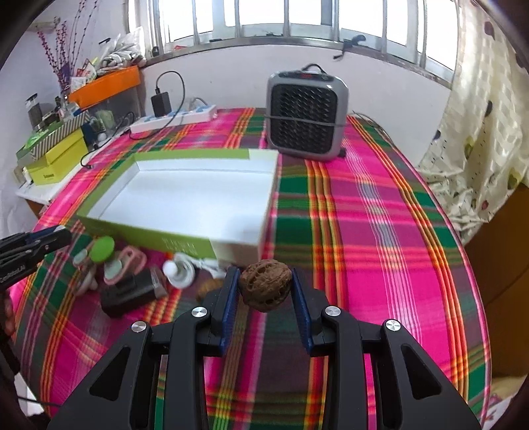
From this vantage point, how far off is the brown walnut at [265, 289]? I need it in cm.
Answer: 9.8 centimetres or so.
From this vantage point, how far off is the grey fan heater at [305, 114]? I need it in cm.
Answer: 24.2 centimetres or so.
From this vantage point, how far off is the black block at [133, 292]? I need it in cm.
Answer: 13.5 centimetres or so.
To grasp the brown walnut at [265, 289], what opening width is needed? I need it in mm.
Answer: I'd estimate 29 millimetres.
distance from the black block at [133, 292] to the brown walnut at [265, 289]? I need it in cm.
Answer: It's about 11.6 centimetres.
